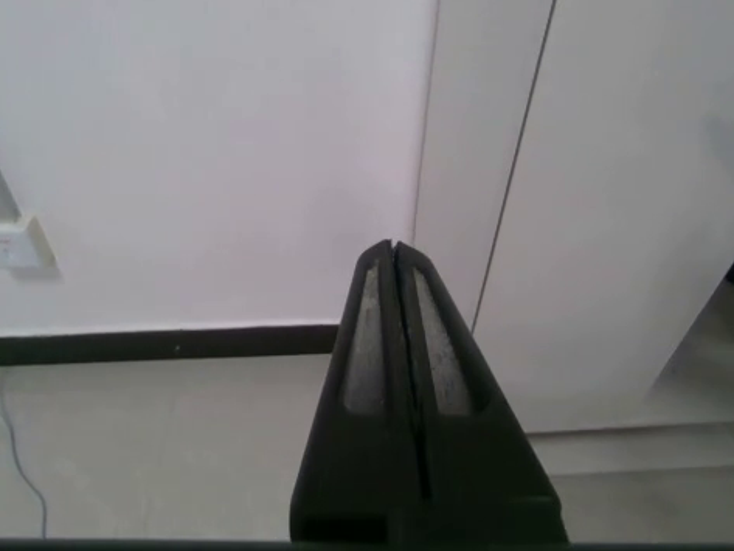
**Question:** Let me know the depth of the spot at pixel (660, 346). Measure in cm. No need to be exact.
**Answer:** 64cm

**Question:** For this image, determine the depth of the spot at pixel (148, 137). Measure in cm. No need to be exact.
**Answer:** 68cm

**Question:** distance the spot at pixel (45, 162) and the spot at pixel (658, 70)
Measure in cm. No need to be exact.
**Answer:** 73cm

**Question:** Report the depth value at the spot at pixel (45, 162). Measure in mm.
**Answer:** 681mm

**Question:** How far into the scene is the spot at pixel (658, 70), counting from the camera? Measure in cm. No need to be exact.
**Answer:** 40cm

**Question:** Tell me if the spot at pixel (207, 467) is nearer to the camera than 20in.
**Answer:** No

